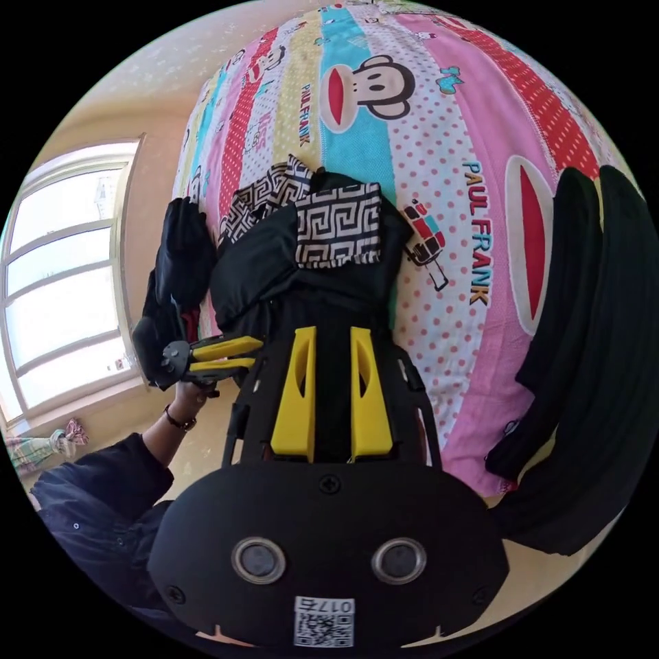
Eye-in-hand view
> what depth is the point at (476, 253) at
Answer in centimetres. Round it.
Approximately 17 centimetres.
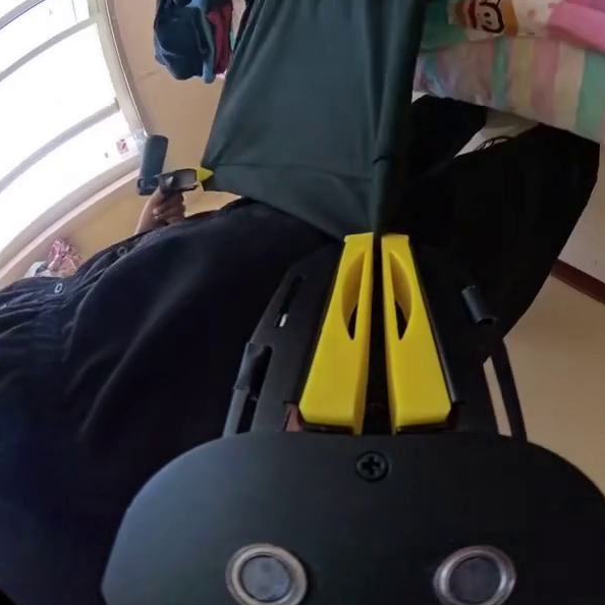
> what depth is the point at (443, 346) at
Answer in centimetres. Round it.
Approximately 7 centimetres.
